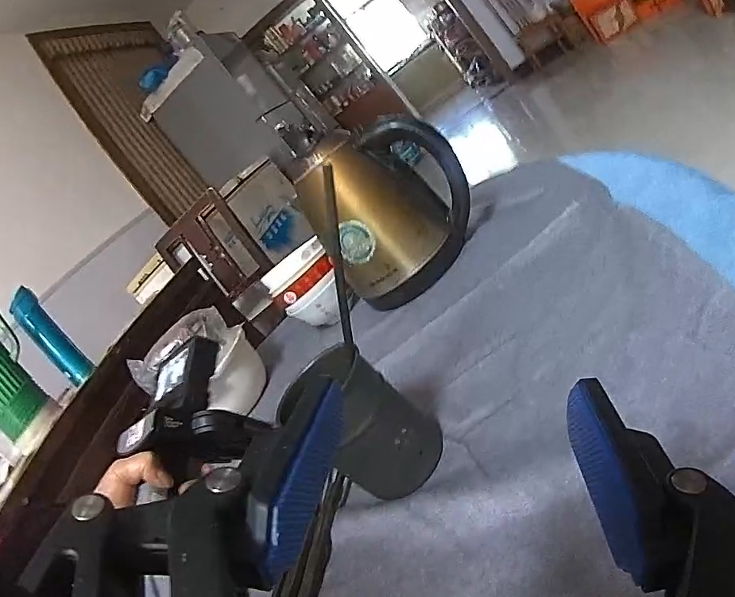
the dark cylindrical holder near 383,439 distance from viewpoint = 32.4 centimetres.
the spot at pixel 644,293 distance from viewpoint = 30.6 centimetres.
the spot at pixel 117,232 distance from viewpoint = 234.7 centimetres.
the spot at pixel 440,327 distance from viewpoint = 49.2 centimetres.
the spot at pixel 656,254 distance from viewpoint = 30.4 centimetres.
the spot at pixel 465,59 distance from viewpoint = 437.4 centimetres.
